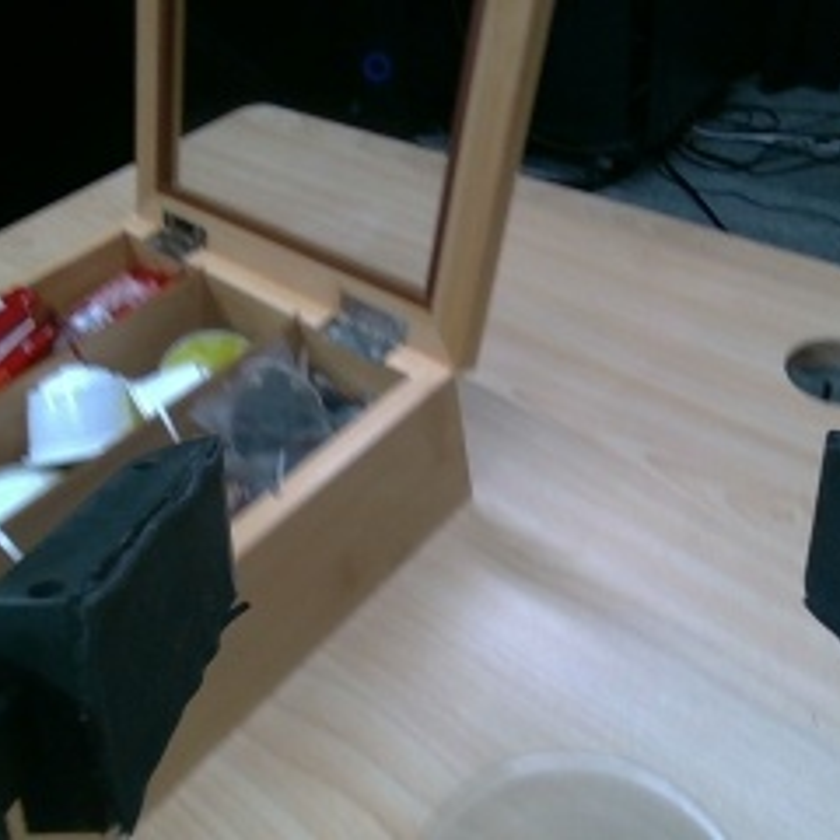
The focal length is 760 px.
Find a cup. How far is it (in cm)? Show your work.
Location: (82, 407)
Edges: (29, 414), (134, 414)
Span in the image = 134 - 29 = 105 px
Real span ≈ 4.1 cm
Distance = focal length * real span / span in the image = 760 * 4.1 / 105 = 29.7 cm
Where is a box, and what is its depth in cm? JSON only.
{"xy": [376, 320], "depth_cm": 30.9}
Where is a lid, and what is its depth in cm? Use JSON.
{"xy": [344, 190], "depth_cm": 33.9}
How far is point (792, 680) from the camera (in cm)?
26.4
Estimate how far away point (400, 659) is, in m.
0.286
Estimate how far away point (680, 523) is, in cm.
31.7
